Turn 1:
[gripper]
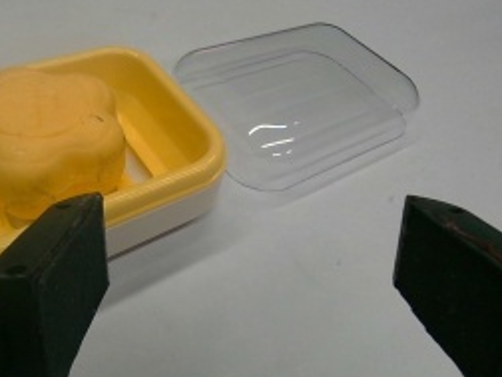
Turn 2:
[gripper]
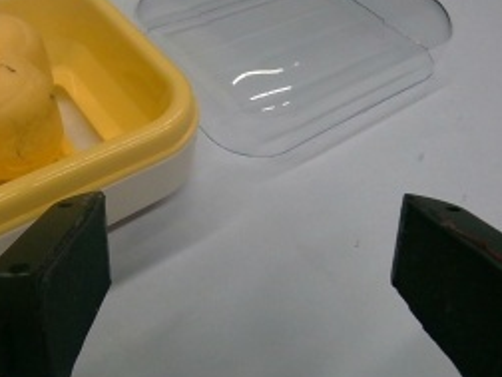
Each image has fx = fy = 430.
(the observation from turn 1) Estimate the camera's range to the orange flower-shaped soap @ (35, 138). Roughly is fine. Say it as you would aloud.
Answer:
six inches
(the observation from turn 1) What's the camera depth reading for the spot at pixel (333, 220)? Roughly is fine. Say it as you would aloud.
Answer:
eight inches
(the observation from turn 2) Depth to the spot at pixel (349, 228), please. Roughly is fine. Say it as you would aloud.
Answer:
six inches
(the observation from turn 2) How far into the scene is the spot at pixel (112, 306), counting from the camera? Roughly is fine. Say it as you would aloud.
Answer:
five inches
